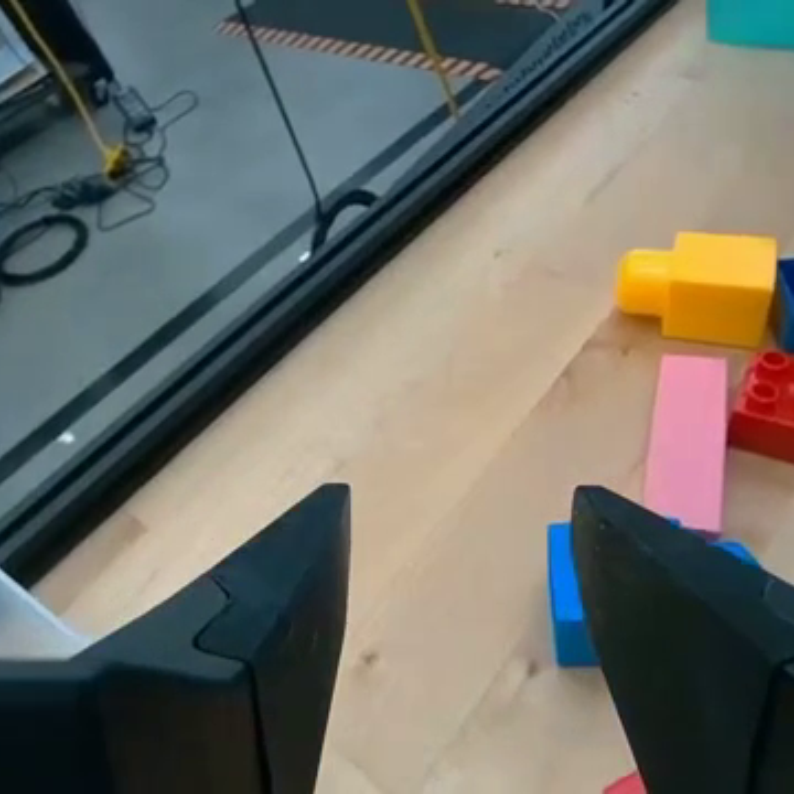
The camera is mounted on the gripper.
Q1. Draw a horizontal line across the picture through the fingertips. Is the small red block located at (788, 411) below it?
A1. No.

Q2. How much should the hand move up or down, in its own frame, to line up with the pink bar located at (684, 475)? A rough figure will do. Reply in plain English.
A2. The up/down move of the end effector in its own frame that lines it up with the pink bar located at (684, 475) is 5 cm down.

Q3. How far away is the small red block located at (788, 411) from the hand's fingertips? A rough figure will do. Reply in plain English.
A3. Around 18 cm to the small red block located at (788, 411).

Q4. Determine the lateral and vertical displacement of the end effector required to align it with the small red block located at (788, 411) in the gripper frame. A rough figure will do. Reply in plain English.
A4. To center the small red block located at (788, 411) on the tool axis, the gripper moves 12 cm to the right and 3 cm down.

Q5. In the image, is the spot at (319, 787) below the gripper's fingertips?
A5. Yes.

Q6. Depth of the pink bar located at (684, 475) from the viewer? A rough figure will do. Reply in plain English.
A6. Estimated at 23 cm.

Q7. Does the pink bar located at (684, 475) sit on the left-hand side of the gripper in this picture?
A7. no

